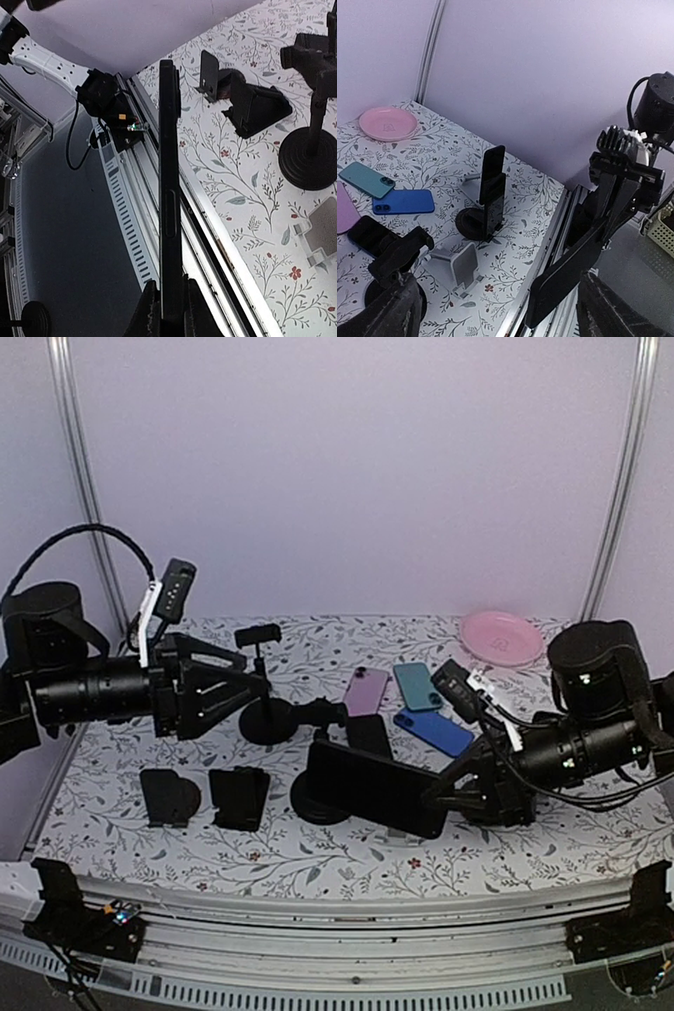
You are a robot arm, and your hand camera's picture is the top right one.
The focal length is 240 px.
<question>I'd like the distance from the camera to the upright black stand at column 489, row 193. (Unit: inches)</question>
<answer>17.9 inches.</answer>
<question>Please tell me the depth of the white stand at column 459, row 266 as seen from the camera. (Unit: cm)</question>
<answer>37.5 centimeters.</answer>
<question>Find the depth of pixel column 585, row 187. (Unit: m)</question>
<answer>0.837 meters.</answer>
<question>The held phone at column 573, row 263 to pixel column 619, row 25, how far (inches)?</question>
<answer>26.3 inches.</answer>
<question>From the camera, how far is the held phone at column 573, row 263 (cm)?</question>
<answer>20.2 centimeters.</answer>
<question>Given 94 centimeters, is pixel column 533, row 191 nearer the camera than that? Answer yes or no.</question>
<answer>Yes.</answer>
